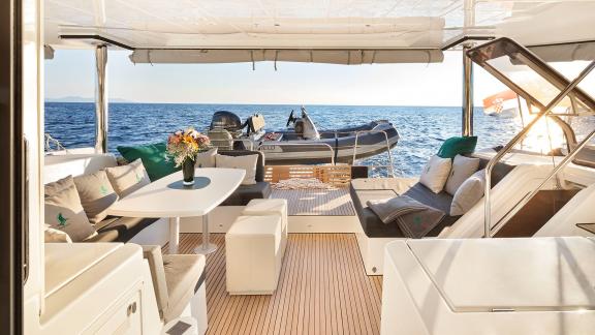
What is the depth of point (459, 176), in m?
3.375
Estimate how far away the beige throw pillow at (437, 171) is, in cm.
358.6
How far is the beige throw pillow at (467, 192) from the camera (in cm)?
264.6
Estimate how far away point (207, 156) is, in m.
4.164
